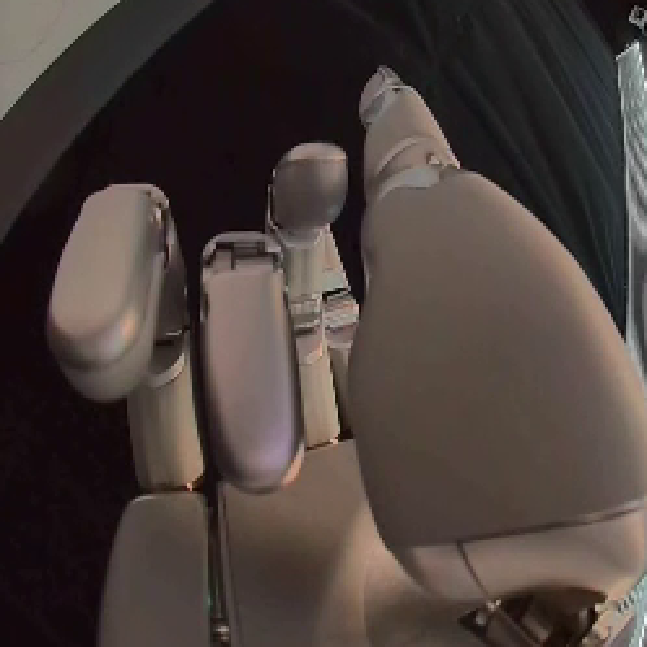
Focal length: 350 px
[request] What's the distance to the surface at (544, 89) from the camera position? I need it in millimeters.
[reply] 1031 millimeters
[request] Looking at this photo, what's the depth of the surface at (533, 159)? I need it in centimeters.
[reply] 90.6 centimeters
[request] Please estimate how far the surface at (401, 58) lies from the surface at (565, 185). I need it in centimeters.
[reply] 76.6 centimeters
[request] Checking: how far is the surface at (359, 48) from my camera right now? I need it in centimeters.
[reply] 61.2 centimeters
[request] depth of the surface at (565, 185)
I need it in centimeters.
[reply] 99.5 centimeters
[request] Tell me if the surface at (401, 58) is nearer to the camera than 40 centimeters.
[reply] Nope
